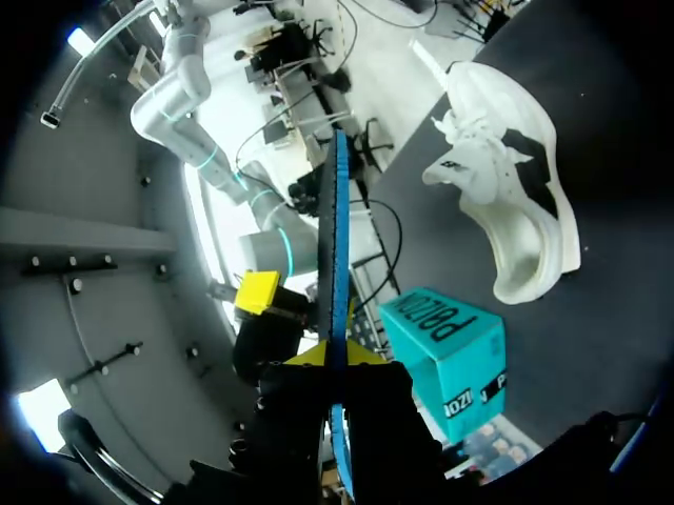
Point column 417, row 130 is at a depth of 39 centimetres.
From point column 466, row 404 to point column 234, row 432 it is 383 centimetres.
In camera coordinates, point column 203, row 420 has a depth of 204 centimetres.
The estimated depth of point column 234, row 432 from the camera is 246 centimetres.
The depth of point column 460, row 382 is 31 centimetres.
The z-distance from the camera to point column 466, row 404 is 32 centimetres.
